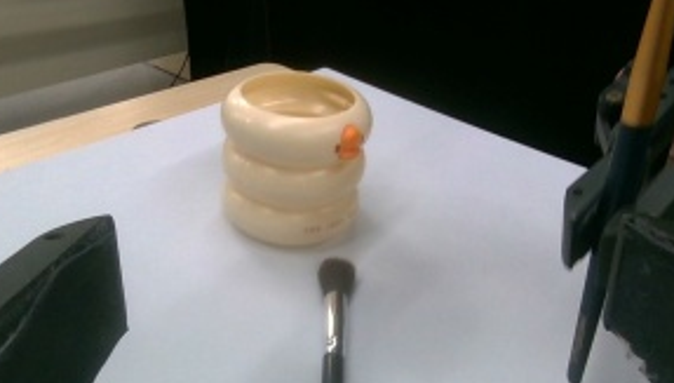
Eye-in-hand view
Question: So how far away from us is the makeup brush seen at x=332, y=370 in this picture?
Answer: 266mm

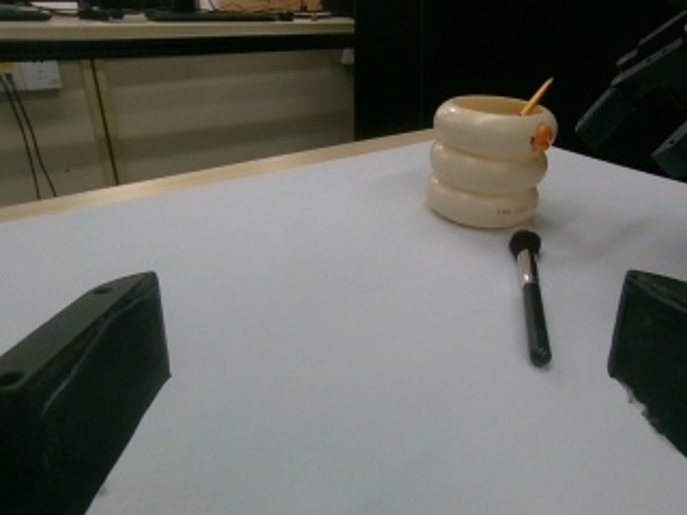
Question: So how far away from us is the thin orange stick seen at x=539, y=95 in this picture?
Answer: 412mm

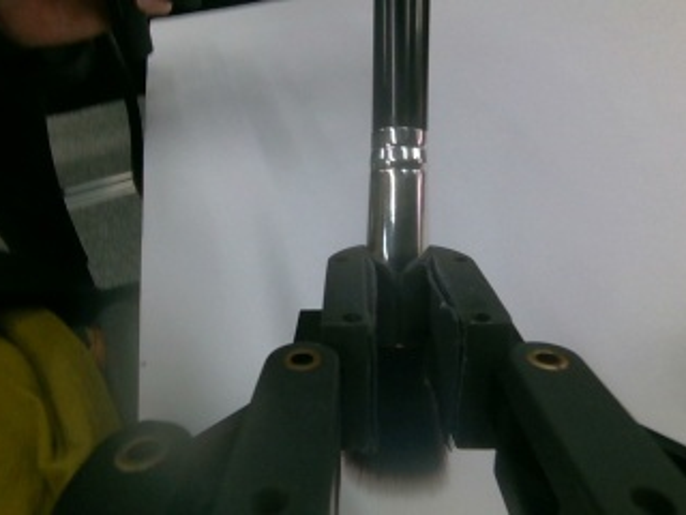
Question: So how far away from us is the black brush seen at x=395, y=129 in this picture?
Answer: 82mm

